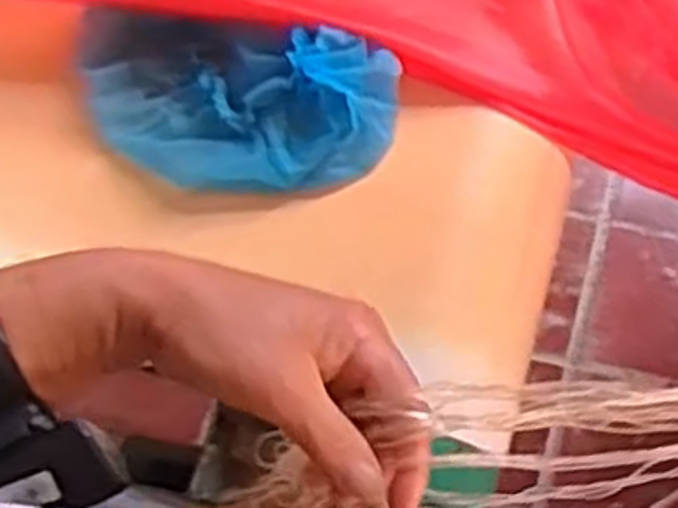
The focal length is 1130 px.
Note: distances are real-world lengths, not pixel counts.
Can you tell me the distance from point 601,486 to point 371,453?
0.163 meters

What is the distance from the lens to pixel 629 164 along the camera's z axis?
0.783 metres

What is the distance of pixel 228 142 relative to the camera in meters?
0.750

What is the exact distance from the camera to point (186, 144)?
2.477 feet

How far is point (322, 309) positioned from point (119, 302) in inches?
2.99

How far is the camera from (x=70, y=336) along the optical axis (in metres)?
0.466

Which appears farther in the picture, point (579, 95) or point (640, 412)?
point (579, 95)

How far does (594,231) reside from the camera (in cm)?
141.3

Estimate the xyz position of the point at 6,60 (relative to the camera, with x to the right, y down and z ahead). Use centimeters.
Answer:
(-20.1, -11.9, 79.9)

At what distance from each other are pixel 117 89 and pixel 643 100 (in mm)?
354

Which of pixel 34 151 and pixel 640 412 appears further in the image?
pixel 34 151

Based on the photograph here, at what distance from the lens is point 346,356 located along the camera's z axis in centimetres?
47.3

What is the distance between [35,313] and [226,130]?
30.6cm

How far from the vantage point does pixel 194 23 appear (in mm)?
760

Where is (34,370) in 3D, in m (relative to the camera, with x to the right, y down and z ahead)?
(-0.113, 0.047, 0.469)

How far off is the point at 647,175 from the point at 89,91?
37.1 centimetres

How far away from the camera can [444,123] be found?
0.746 metres

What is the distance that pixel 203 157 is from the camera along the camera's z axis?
750mm

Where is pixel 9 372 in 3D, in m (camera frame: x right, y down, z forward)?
(-0.119, 0.046, 0.458)

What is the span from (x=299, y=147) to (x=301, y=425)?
307 mm
